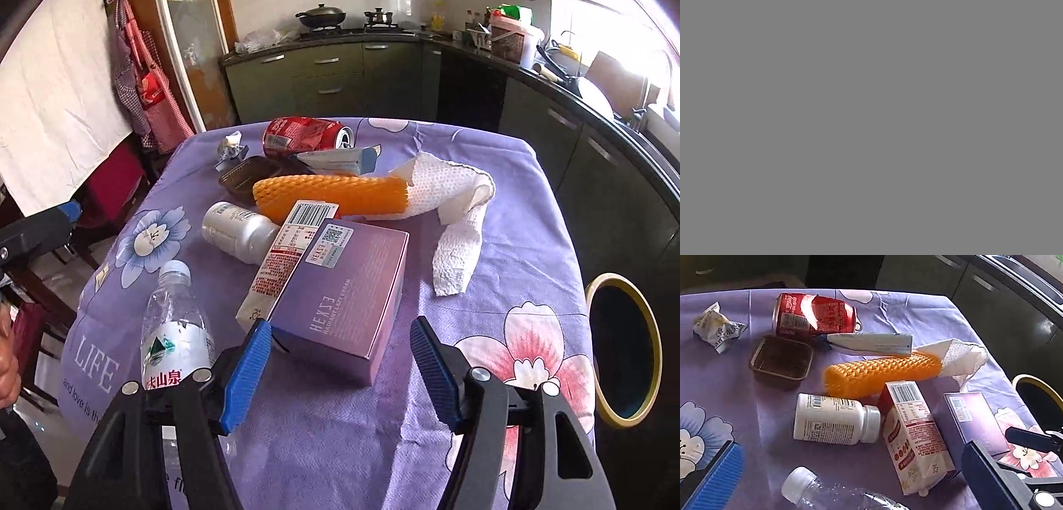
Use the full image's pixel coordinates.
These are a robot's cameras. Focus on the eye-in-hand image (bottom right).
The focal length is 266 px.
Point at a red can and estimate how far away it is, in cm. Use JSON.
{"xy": [814, 315], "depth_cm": 34.6}
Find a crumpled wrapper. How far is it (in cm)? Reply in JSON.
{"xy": [716, 327], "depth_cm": 31.3}
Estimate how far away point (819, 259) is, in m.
1.540
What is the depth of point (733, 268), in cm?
158.6
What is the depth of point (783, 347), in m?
0.327
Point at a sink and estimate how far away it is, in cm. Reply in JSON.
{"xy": [1038, 281], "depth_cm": 95.2}
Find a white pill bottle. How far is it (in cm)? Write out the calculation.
Location: (832, 417)
Edge pixels: (794, 416), (880, 426)
Size in pixels = sqrt((880 - 794)**2 + (426 - 416)**2) = 87 px
Real size ~ 8.4 cm
Depth = focal length * real size / size in pixels = 266 * 8.4 / 87 = 25.7 cm
